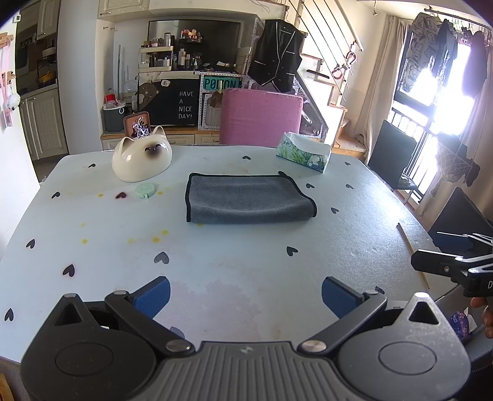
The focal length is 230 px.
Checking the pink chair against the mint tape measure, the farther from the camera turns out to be the pink chair.
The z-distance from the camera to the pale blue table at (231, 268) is 40 cm.
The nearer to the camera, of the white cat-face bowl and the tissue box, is the white cat-face bowl.
